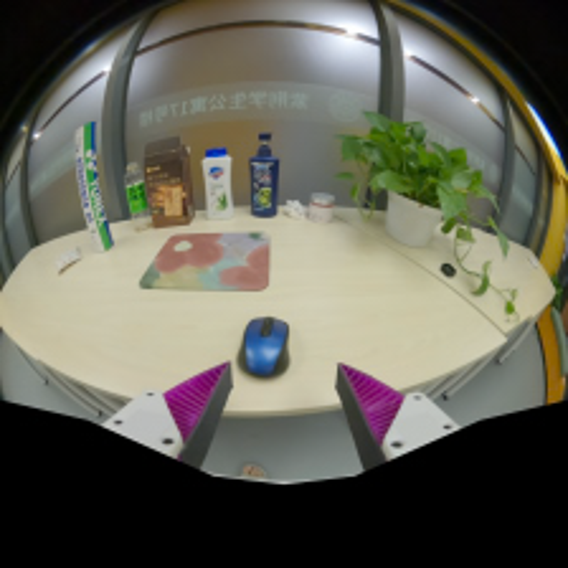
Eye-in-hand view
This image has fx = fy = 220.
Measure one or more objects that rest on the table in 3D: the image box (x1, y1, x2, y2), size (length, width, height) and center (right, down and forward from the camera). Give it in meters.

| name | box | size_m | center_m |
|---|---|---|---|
| blue computer mouse | [238, 317, 289, 378] | [0.074, 0.059, 0.038] | [-0.025, 0.080, 0.264] |

